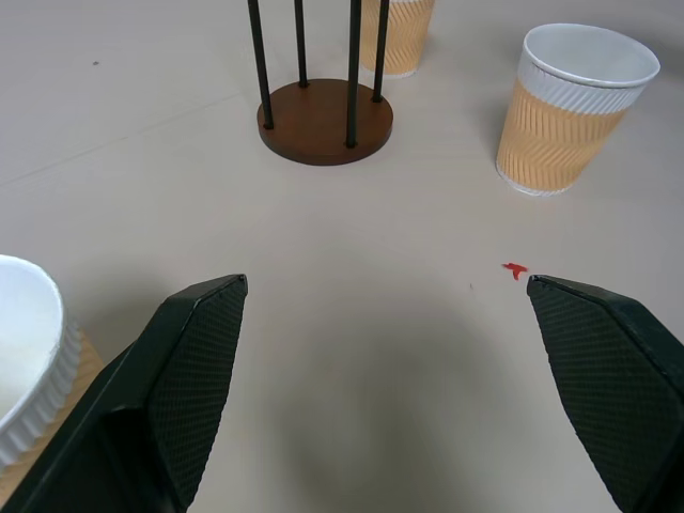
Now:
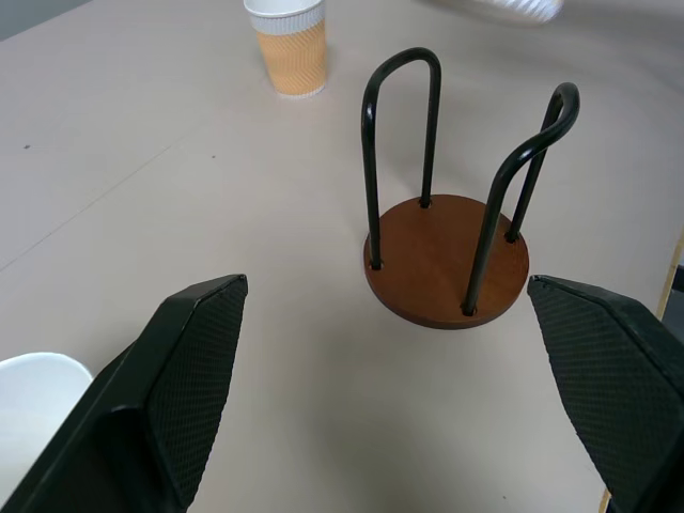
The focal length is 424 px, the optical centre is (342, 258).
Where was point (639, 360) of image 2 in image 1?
on the gripper
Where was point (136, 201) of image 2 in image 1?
[188, 150]
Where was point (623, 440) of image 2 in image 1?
on the gripper
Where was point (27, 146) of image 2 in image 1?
[100, 75]
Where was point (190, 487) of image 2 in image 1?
on the gripper
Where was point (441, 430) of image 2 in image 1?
[463, 490]
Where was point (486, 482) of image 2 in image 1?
out of view
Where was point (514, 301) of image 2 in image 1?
hidden
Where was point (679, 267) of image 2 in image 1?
out of view
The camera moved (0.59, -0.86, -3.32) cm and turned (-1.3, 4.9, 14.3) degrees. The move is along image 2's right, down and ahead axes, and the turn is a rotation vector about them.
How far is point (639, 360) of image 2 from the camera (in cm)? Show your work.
In image 1: it moves with the camera, so can't triangulate
Estimated depth ~ 6.5 cm
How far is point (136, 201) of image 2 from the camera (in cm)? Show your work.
In image 1: (188, 150)
Lens distortion: small
Corrected for the turn = (188, 150) rotated by (1.3, -4.9, -14.3) degrees = (120, 183)
Shift in y = 183 - 201 = -18 px
Pixels from centre = 183 - 258 = -75 px
Depth = (focal length * move down - pixels from centre * move ahead) / shift = (424 * (-0.86) - (-75) * (-3.32)) / (-18) = (-364.64 - 249) / (-18) = -613.64 / (-18) = 34.1 cm
